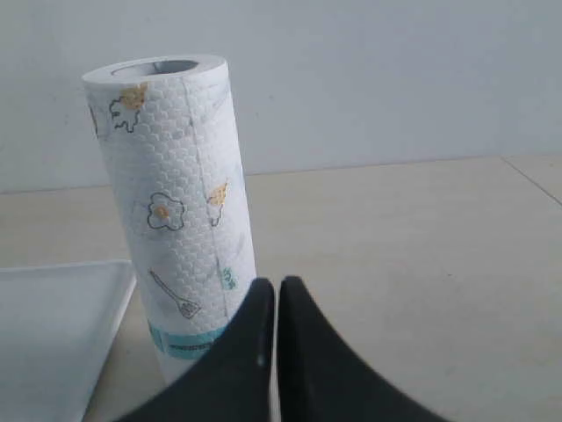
> What's the fingertip-to-target distance if the target is the roll @ 171,202 in millimeters? Number only.
140
> Say the move that gets the fingers lined up with the tray @ 53,326. Give it in millimeters. Number only. Positive means right and down.
(-213, 194)
> In gripper-forward terms, how far away is the tray @ 53,326 from the tips in millimeters? Number only.
247
